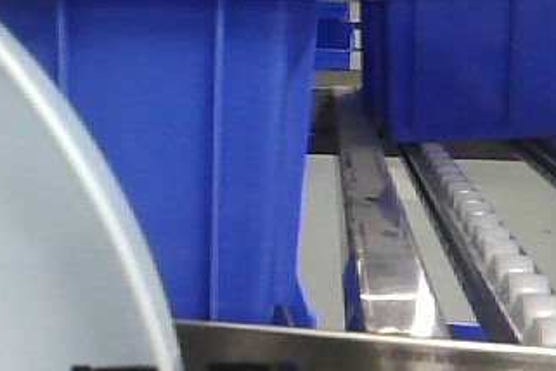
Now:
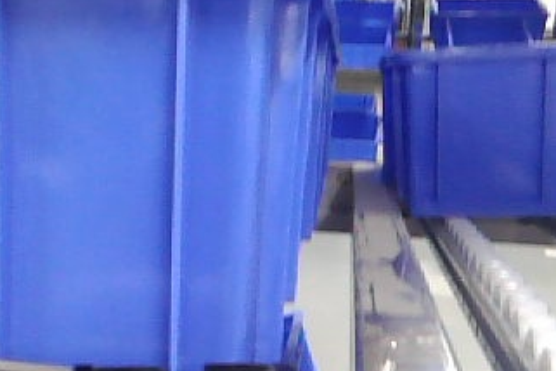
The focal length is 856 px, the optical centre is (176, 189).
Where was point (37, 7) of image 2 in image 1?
[94, 22]
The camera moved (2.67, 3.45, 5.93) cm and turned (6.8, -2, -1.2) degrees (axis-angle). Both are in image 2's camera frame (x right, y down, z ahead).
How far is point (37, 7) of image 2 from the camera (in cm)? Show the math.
In image 1: (94, 22)
Lens distortion: small
With the camera's turn undone = (94, 22) rotated by (-6.8, 2, 1.2) degrees = (128, 125)
Parallax in y = 125 - 7 = 118 px
Pixels from centre = 125 - 189 = -64 px
Depth = (focal length * move down - pixels from centre * move ahead) / parallax = (856 * 3.45 - (-64) * 5.93) / 118 = (2953.2 - (-379.52)) / 118 = 3332.72 / 118 = 28.2 cm
